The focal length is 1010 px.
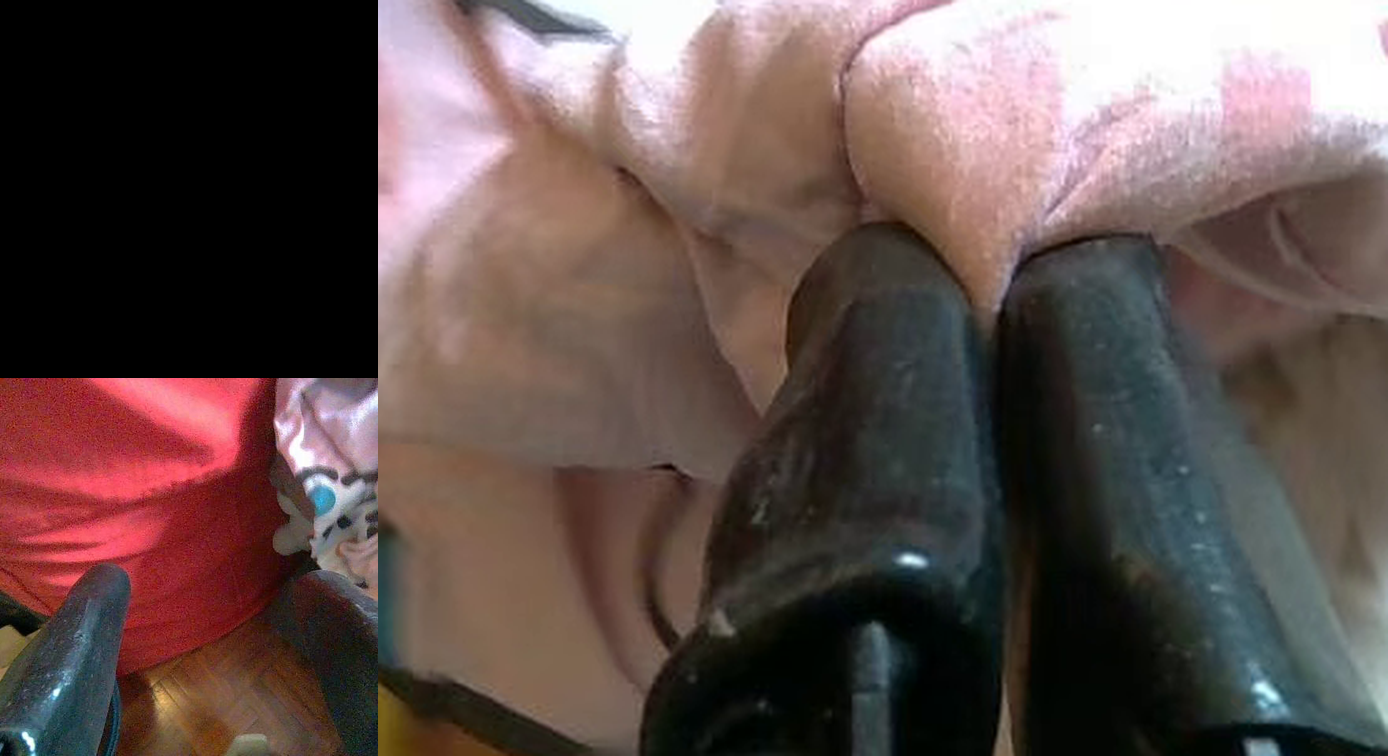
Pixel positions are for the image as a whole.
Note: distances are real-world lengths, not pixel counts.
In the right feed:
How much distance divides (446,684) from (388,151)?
12.8 centimetres

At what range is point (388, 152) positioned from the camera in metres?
0.249

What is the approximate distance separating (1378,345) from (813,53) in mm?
188

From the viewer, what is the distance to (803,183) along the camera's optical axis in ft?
0.336

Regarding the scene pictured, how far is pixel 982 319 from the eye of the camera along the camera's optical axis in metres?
0.070

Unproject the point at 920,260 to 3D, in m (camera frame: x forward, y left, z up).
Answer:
(0.073, -0.003, 0.009)

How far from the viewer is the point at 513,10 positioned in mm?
268

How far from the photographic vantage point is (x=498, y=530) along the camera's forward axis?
225 mm

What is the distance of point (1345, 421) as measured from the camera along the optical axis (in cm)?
23.5

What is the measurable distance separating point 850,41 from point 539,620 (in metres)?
0.170

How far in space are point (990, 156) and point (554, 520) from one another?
0.573 feet

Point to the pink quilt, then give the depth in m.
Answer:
[1076, 105], 0.079 m

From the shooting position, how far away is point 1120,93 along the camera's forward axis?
81 millimetres

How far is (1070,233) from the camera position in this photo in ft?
0.247

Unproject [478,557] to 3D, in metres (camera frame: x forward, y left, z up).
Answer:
(0.225, 0.090, -0.040)
